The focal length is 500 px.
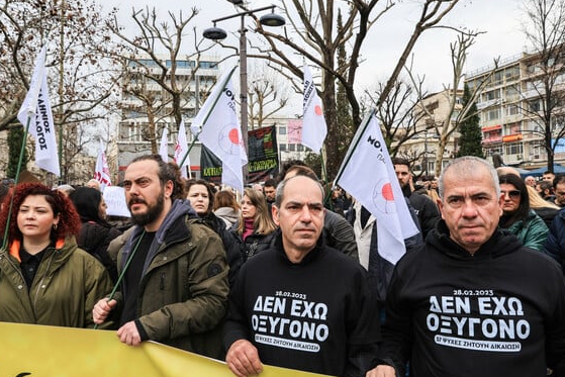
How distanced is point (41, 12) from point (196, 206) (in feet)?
35.4

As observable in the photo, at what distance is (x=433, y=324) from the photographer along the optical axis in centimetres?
218

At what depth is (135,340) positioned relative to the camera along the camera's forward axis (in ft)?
8.20

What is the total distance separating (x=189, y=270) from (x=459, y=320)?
1.41 meters

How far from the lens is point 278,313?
2368mm

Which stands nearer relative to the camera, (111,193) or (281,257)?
(281,257)

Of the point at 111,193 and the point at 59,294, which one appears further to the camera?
the point at 111,193

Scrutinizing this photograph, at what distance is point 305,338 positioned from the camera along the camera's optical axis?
2.31m

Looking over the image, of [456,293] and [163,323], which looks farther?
[163,323]

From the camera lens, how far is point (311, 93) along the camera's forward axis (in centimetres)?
645

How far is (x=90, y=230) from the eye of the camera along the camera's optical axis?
4039 mm

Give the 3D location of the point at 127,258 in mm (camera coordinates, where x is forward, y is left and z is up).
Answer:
(2977, 917, -413)

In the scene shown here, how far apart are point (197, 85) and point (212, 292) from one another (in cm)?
1640

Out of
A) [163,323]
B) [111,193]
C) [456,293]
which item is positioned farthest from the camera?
[111,193]

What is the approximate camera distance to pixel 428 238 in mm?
2355

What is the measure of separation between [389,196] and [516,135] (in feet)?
253

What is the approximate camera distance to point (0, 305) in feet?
9.28

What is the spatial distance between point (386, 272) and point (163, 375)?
7.36ft

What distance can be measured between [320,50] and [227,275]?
31.3 feet

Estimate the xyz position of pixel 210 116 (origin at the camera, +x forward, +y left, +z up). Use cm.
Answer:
(430, 61, 61)

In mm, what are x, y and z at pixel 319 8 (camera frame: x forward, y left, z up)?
(11336, -839, 4043)

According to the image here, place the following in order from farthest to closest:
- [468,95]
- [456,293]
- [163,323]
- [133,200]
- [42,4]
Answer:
[468,95] > [42,4] > [133,200] > [163,323] > [456,293]

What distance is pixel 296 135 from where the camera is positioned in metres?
20.8
